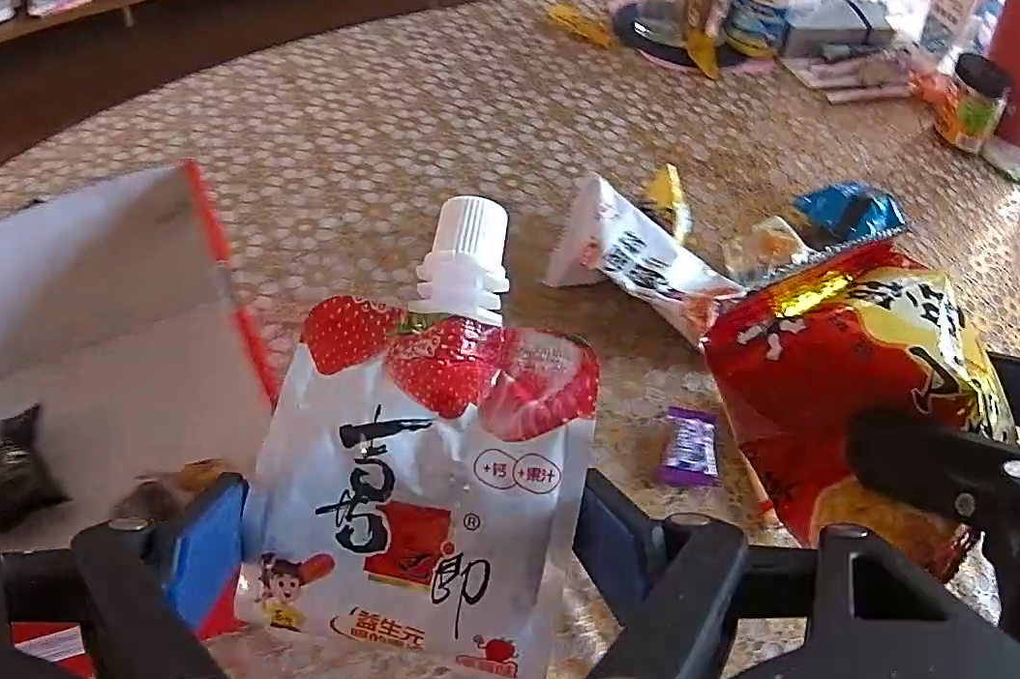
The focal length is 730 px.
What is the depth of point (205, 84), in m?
0.606
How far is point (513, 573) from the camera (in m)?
0.126
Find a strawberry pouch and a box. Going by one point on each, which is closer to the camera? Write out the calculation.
Strawberry pouch: pixel (426, 441), depth ≈ 13.6 cm
Box: pixel (185, 286), depth ≈ 42.0 cm
Comparison: 13.6 < 42.0
Closer: strawberry pouch
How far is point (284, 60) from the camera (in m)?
0.624
